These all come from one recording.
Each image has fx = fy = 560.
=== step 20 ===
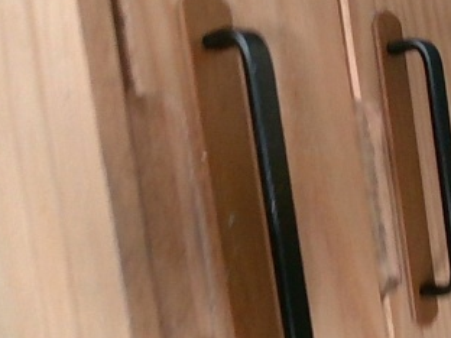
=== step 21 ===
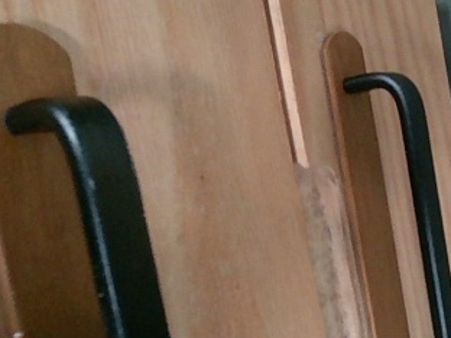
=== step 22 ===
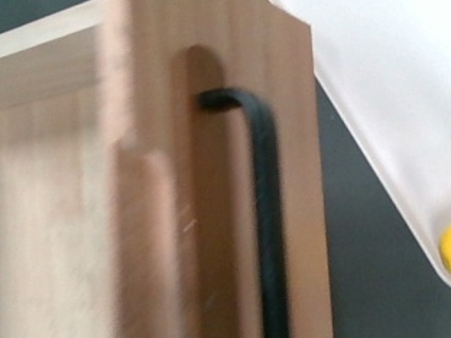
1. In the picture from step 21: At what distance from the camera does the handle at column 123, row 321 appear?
It's roughly 11.7 centimeters from the lens.
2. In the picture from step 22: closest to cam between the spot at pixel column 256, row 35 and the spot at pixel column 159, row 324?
The spot at pixel column 159, row 324 is nearer.
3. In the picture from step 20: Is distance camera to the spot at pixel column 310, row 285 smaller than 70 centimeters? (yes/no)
Yes.
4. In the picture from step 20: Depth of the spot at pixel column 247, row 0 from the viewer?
27.3 centimeters.
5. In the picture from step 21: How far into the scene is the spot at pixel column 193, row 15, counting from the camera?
It's roughly 19.3 centimeters from the lens.
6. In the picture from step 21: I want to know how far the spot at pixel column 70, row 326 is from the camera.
It's 14.2 centimeters away.
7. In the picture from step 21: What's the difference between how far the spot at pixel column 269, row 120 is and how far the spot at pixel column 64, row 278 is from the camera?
Around 6.9 centimeters deeper.
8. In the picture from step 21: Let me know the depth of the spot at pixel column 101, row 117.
Its depth is about 12.3 centimeters.
